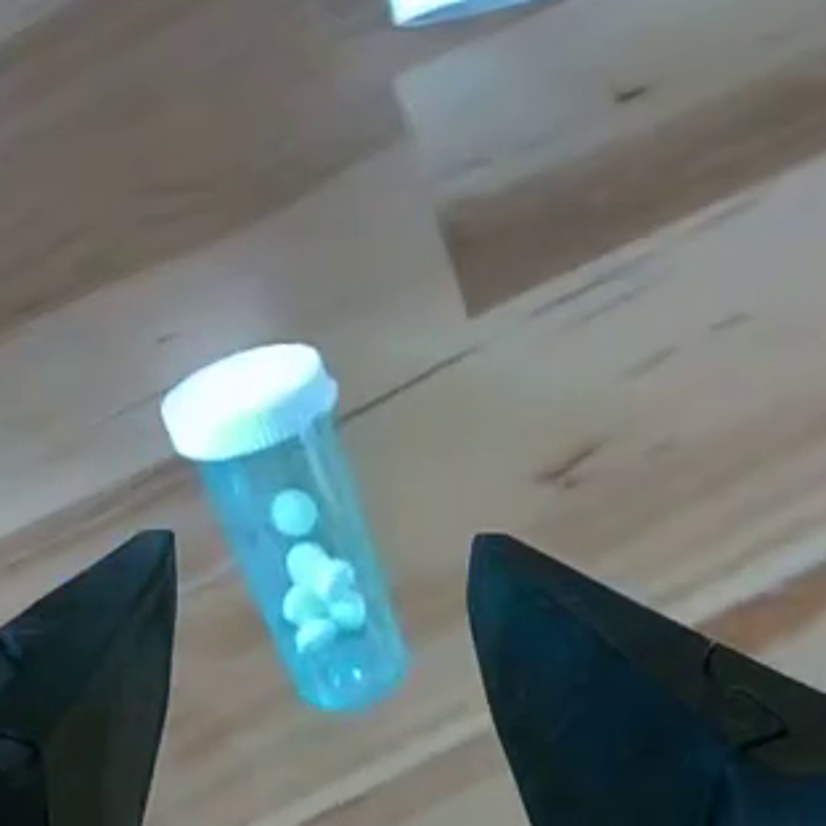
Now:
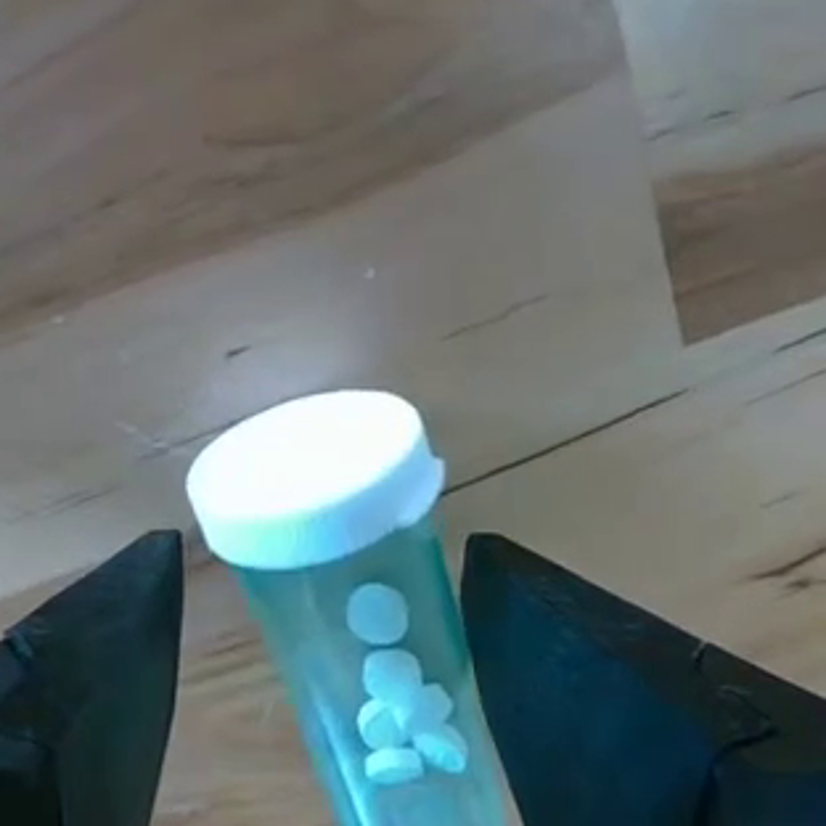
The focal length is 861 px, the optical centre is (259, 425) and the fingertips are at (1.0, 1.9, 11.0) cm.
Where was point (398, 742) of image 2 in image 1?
[317, 613]
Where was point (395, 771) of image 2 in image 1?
[318, 640]
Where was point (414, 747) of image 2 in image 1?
[329, 616]
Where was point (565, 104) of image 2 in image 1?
[373, 159]
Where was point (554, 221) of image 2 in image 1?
[374, 236]
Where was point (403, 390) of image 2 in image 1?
[303, 341]
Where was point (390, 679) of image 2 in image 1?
[308, 564]
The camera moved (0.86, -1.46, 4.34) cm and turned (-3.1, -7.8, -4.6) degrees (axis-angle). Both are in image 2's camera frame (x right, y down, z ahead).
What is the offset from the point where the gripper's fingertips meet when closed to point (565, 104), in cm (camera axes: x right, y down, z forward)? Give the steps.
In image 1: (373, 159)
Lens distortion: small
Without the rotation = (373, 159) rotated by (3.1, 7.8, 4.6) degrees = (523, 114)
Parallax in x = 523 - 565 = -42 px
Pixels from centre = 523 - 259 = 264 px
Depth = (focal length · move right - pixels from centre · move ahead) / parallax = (861 · 0.86 - 264 · 4.34) / (-42) = (740.46 - 1145.76) / (-42) = -405.3 / (-42) = 9.7 cm
Right of the camera = (x - centre x) · depth / focal length = (565 - 259) · 9.7 / 861 = 3.4 cm
Down from the camera = (y - centre y) · depth / focal length = (104 - 425) · 9.7 / 861 = -3.6 cm
From the fingertips = (right, down, depth) - fingertips = (3.4, -3.6, 9.7) - (1.0, 1.9, 11.0) = (2.4, -5.5, -1.3) cm
Would the fingertips close on that exact spot? no
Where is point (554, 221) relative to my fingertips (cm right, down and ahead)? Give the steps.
In image 1: (374, 236)
Lens distortion: small
Without the rotation = (374, 236) rotated by (3.1, 7.8, 4.6) degrees = (516, 195)
Parallax in x = 516 - 554 = -38 px
Pixels from centre = 516 - 259 = 257 px
Depth = (focal length · move right - pixels from centre · move ahead) / parallax = (861 · 0.86 - 257 · 4.34) / (-38) = (740.46 - 1115.38) / (-38) = -374.92 / (-38) = 9.9 cm
Right of the camera = (x - centre x) · depth / focal length = (554 - 259) · 9.9 / 861 = 3.4 cm
Down from the camera = (y - centre y) · depth / focal length = (221 - 425) · 9.9 / 861 = -2.3 cm
From the fingertips = (right, down, depth) - fingertips = (3.4, -2.3, 9.9) - (1.0, 1.9, 11.0) = (2.4, -4.2, -1.1) cm
Would the fingertips close on that exact spot? no
